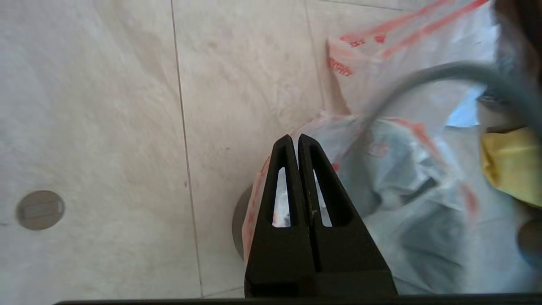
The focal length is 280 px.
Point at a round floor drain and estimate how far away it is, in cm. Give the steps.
Location: (40, 208)
Opposite edges: (34, 192), (46, 228)
Apparent size = √((46 - 34)² + (228 - 192)²) = 38 px
Actual size ≈ 5.7 cm
Depth = focal length · actual size / apparent size = 280 · 5.7 / 38 = 42.0 cm
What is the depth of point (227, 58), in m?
0.58
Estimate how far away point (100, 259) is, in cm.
43.0
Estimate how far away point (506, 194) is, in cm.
76.9
